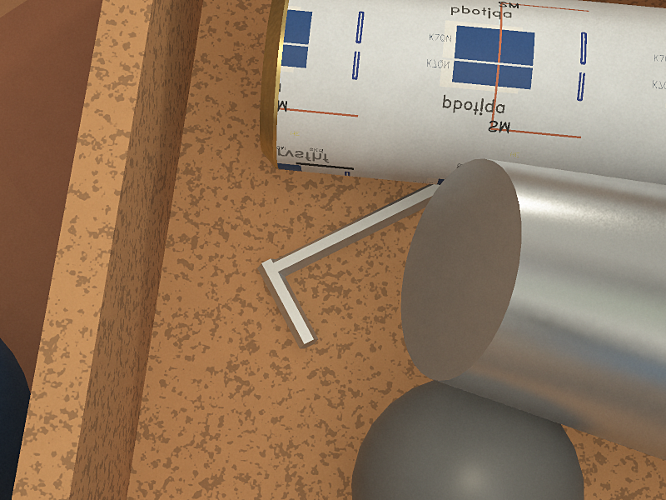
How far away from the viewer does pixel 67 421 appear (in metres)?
0.274

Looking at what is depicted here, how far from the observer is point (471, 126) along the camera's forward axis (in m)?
0.325

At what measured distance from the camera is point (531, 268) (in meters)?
0.259

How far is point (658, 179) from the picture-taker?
1.084 feet

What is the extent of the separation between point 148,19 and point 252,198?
0.254ft

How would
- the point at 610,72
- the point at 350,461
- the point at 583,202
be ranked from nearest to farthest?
the point at 583,202
the point at 610,72
the point at 350,461

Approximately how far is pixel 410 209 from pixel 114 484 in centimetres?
11.3

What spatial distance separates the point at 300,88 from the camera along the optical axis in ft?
1.063

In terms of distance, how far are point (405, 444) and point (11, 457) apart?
0.106 m

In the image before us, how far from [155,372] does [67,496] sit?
0.085m

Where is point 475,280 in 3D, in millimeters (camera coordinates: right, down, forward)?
(31, 7, 272)

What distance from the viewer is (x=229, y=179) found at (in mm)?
370

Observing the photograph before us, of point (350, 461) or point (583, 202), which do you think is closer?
point (583, 202)

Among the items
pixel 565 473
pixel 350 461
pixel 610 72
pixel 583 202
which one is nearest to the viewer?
pixel 583 202

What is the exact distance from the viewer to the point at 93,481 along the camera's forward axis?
29.3 cm

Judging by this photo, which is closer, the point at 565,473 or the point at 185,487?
the point at 565,473

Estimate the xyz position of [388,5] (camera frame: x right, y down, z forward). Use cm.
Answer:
(1.4, -6.3, 32.9)

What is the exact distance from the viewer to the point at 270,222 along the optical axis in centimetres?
36.6

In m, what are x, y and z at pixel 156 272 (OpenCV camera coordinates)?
(-0.049, 0.006, 0.352)

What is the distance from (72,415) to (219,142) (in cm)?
12.2

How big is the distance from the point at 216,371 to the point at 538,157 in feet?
0.346

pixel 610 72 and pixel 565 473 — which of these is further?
pixel 610 72

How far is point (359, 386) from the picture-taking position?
0.351 metres
